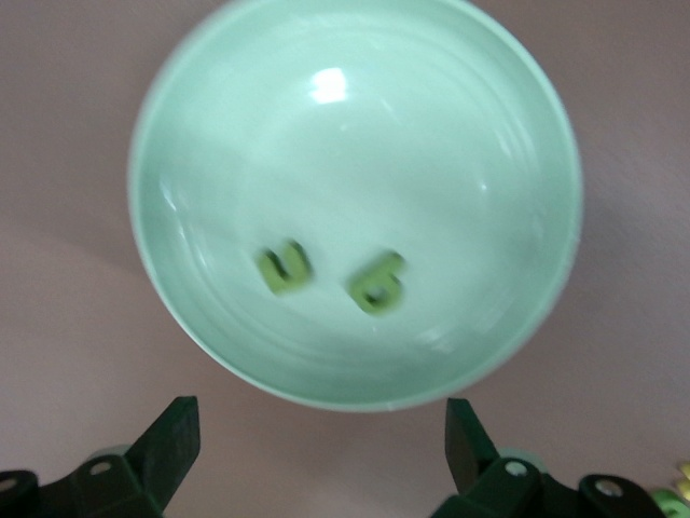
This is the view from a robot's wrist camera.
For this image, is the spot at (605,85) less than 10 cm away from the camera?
no
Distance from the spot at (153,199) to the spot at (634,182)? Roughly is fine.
23 cm
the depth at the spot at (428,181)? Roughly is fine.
20 cm
